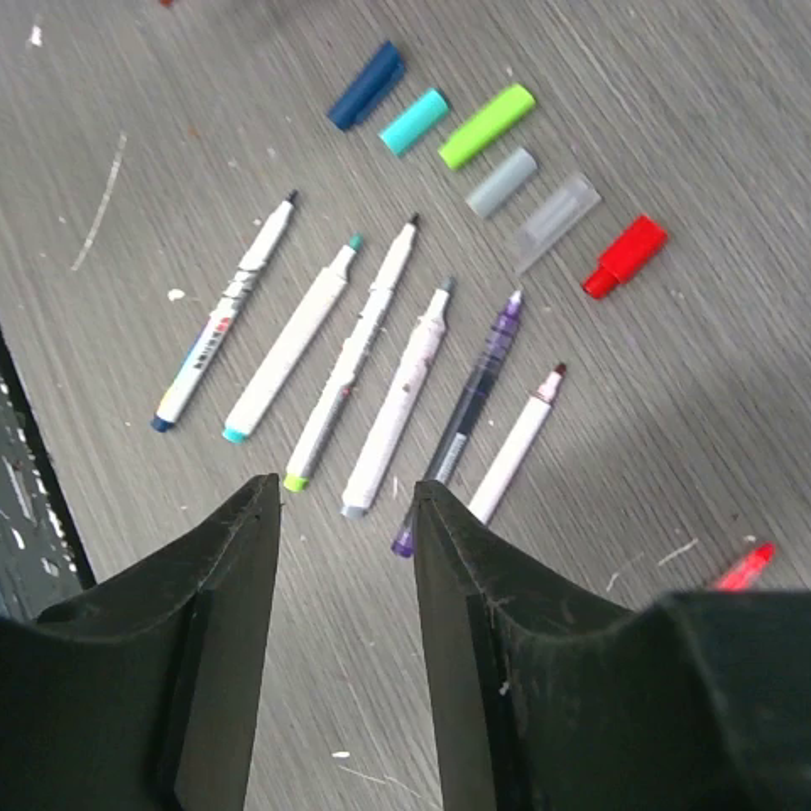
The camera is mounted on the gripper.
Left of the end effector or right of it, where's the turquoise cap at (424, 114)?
right
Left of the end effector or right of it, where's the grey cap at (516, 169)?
right
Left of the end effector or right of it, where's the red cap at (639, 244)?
right
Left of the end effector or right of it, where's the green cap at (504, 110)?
right
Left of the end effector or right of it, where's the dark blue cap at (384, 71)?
right
